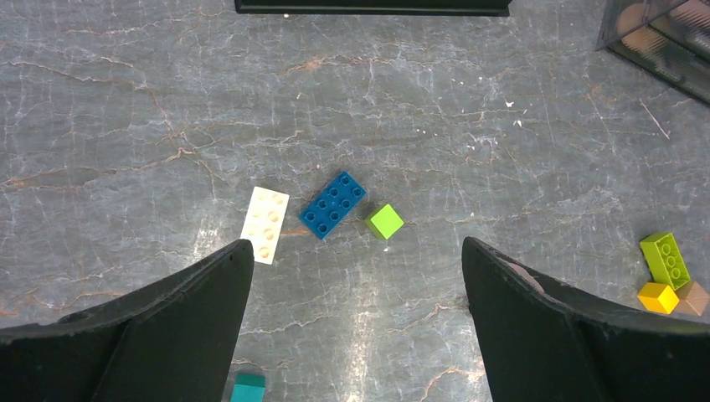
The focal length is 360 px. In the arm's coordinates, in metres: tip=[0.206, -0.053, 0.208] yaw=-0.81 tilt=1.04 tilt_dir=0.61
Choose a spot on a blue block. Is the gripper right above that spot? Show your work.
Blue block: pixel (326, 211)
Spot straight below the gripper: (303, 249)
Gap right in the image ≈ 0.021 m
Gap up in the image ≈ 0.035 m
Image right, in the arm's axes = (cos(yaw), sin(yaw)) = (cos(-0.81), sin(-0.81)) = (0.689, -0.724)
Image up, in the arm's axes = (-sin(yaw), cos(yaw)) = (0.724, 0.689)
Move = gap right * image right + gap up * image up = 0.021 * (0.689, -0.724) + 0.035 * (0.724, 0.689) = (0.040, 0.009) m
Target = tip + move = (0.206, -0.053) + (0.040, 0.009) = (0.246, -0.044) m
Distance to move = sqrt(0.040^2 + 0.009^2) = 0.041 m
Lined up (within 0.02 m)? 0.041 >= 0.02, so no
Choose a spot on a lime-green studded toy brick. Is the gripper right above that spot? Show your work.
Lime-green studded toy brick: pixel (383, 221)
Spot straight below the gripper: (303, 249)
Gap right in the image ≈ 0.072 m
Gap up in the image ≈ 0.026 m
Image right, in the arm's axes = (cos(yaw), sin(yaw)) = (cos(-0.81), sin(-0.81)) = (0.689, -0.724)
Image up, in the arm's axes = (-sin(yaw), cos(yaw)) = (0.724, 0.689)
Move = gap right * image right + gap up * image up = 0.072 * (0.689, -0.724) + 0.026 * (0.724, 0.689) = (0.068, -0.034) m
Target = tip + move = (0.206, -0.053) + (0.068, -0.034) = (0.274, -0.087) m
Distance to move = sqrt(0.068^2 + (-0.034)^2) = 0.076 m
Lined up (within 0.02 m)? 0.076 >= 0.02, so no
